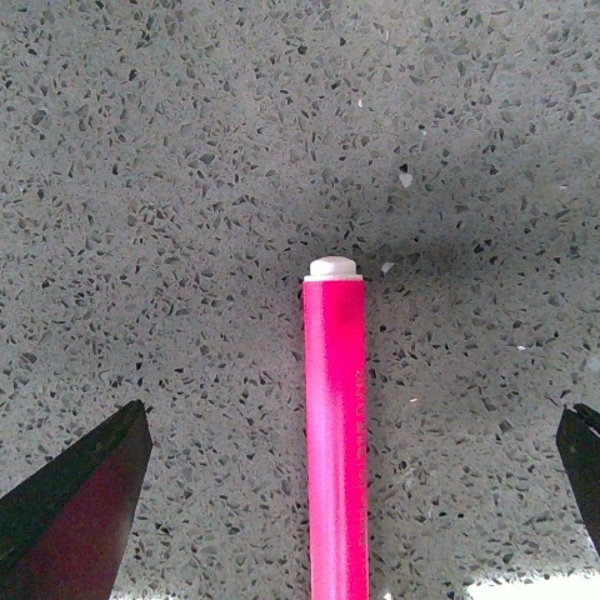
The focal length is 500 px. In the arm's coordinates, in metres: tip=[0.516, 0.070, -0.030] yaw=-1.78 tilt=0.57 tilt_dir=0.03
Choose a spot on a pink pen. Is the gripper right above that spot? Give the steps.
Pink pen: at (334, 286)
Where the gripper would land: (347, 399)
Gap right in the image ≈ -0.004 m
Gap up in the image ≈ 0.028 m
Image right, in the arm's axes = (cos(yaw), sin(yaw)) = (cos(-1.78), sin(-1.78)) = (-0.208, -0.978)
Image up, in the arm's axes = (-sin(yaw), cos(yaw)) = (0.978, -0.208)
Move = gap right * image right + gap up * image up = -0.004 * (-0.208, -0.978) + 0.028 * (0.978, -0.208) = (0.028, -0.002) m
New position = tip + move = (0.516, 0.070) + (0.028, -0.002) = (0.544, 0.068) m
Distance to move = sqrt(0.028^2 + (-0.002)^2) = 0.028 m
Lined up (within 0.02 m)? 0.028 >= 0.02, so no
